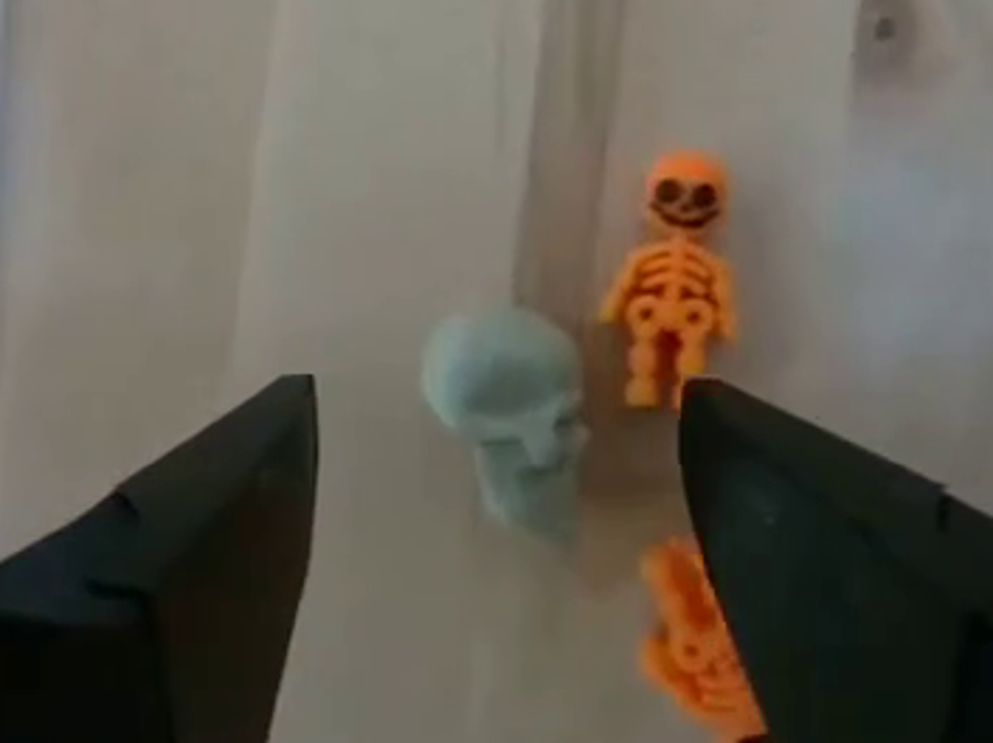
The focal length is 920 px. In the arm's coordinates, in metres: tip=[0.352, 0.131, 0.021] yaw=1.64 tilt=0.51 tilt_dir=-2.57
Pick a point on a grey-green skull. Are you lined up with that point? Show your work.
Grey-green skull: pixel (516, 420)
Where the gripper would land: (519, 410)
Offset right in the image: about -0.001 m
Offset up in the image: about -0.002 m
Image right, in the arm's axes = (cos(yaw), sin(yaw)) = (cos(1.64), sin(1.64)) = (-0.069, 0.998)
Image up, in the arm's axes = (-sin(yaw), cos(yaw)) = (-0.998, -0.069)
Move = offset right * image right + offset up * image up = -0.001 * (-0.069, 0.998) + (-0.002) * (-0.998, -0.069) = (0.002, -0.001) m
Goal = tip + move = (0.352, 0.131) + (0.002, -0.001) = (0.354, 0.130) m
Distance to move = sqrt(0.002^2 + (-0.001)^2) = 0.002 m
Lined up (within 0.02 m)? 0.002 < 0.02, so yes
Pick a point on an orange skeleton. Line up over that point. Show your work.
Orange skeleton: pixel (670, 280)
Where the gripper would land: (519, 410)
Offset right in the image: about 0.019 m
Offset up in the image: about 0.017 m
Image right, in the arm's axes = (cos(yaw), sin(yaw)) = (cos(1.64), sin(1.64)) = (-0.069, 0.998)
Image up, in the arm's axes = (-sin(yaw), cos(yaw)) = (-0.998, -0.069)
Move = offset right * image right + offset up * image up = 0.019 * (-0.069, 0.998) + 0.017 * (-0.998, -0.069) = (-0.018, 0.018) m
Goal = tip + move = (0.352, 0.131) + (-0.018, 0.018) = (0.334, 0.149) m
Distance to move = sqrt((-0.018)^2 + 0.018^2) = 0.025 m
Lined up already (within 0.02 m)? 0.025 >= 0.02, so no
